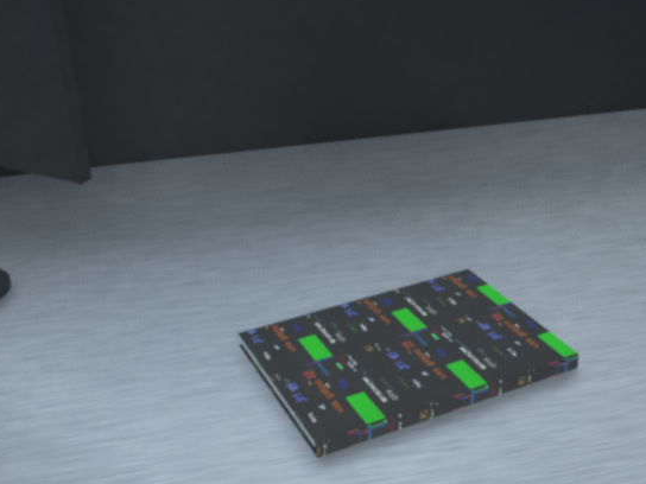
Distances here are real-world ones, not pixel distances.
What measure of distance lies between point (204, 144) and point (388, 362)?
1.333 ft

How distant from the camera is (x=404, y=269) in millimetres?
656

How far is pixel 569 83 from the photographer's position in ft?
3.013

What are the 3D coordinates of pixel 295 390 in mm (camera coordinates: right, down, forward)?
(-16, 87, 513)

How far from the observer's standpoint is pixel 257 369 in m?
0.548

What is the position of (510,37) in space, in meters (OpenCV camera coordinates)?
(0.188, -0.206, 0.882)

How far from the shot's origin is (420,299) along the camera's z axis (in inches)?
23.55

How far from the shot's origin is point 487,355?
0.538m

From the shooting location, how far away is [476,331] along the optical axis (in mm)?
561

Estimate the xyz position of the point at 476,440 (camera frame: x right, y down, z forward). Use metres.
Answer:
(0.085, 0.110, 0.484)

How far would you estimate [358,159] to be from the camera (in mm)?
851

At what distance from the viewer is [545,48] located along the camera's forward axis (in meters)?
0.895

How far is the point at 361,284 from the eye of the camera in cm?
64.0

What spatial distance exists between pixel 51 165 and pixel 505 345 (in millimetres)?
290
